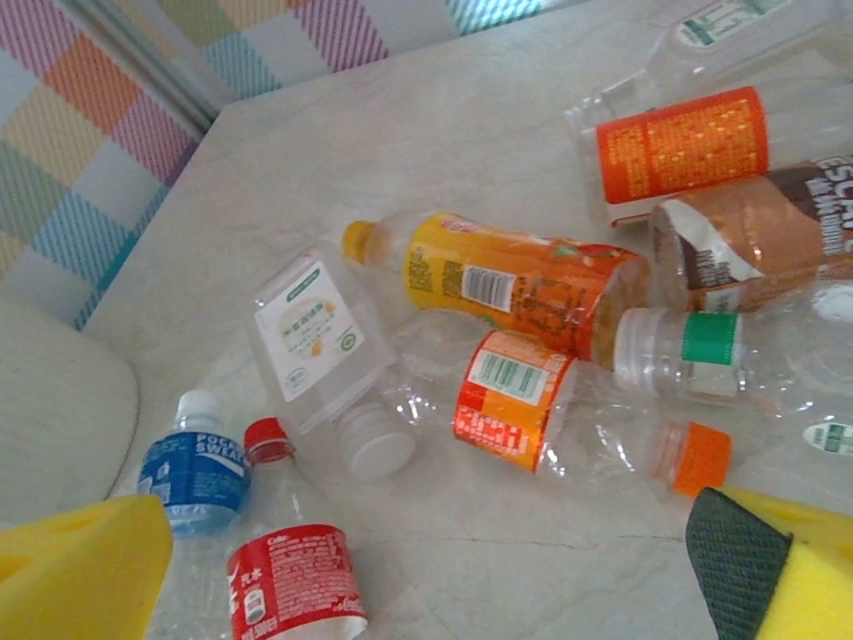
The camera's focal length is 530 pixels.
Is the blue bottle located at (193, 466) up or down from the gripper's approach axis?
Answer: down
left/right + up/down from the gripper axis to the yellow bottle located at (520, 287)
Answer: right 4.7cm / down 2.6cm
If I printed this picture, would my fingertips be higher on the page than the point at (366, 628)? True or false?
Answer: true
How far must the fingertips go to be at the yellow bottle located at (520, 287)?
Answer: 18.0cm
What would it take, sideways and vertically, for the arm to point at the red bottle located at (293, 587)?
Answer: left 5.9cm / down 14.0cm
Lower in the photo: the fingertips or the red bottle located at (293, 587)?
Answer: the red bottle located at (293, 587)
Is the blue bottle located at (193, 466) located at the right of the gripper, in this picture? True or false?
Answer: false
